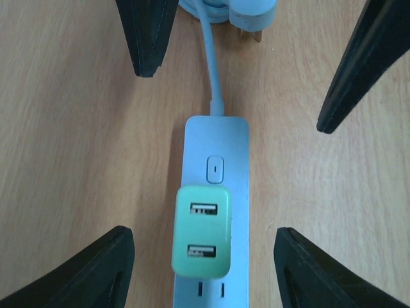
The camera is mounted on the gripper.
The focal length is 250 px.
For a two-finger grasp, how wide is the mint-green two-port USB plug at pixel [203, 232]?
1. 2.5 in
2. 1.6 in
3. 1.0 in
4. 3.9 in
3. 1.0 in
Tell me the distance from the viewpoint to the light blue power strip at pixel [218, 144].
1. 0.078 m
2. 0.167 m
2. 0.167 m
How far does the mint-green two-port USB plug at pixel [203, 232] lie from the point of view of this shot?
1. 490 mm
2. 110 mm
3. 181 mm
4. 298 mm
2. 110 mm
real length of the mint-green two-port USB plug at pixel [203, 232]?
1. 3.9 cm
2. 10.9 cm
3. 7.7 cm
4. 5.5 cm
1. 3.9 cm
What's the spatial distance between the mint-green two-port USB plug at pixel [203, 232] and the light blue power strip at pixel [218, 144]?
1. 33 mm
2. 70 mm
2. 70 mm
